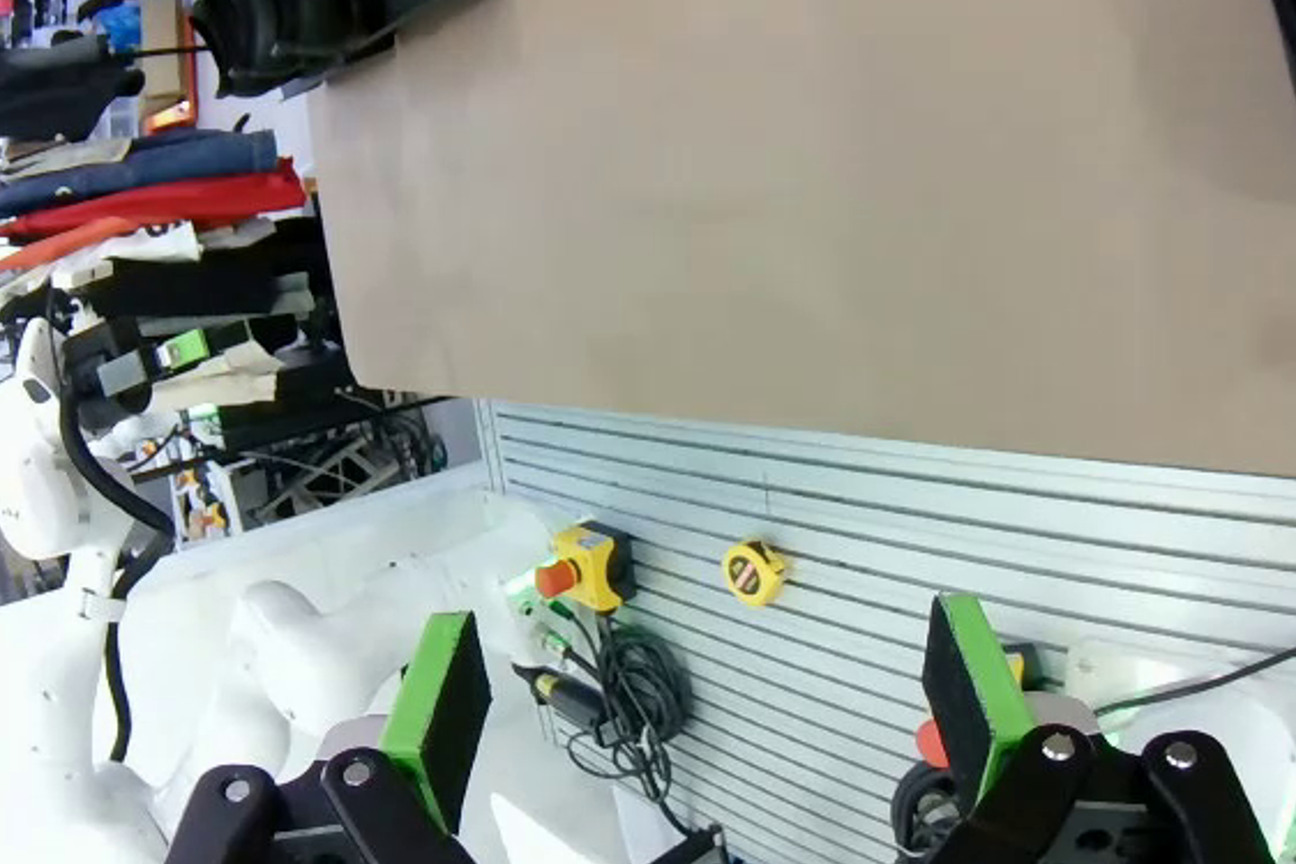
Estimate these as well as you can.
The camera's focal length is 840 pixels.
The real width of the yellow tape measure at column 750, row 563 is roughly 5.9 cm.
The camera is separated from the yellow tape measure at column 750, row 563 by 75.5 cm.
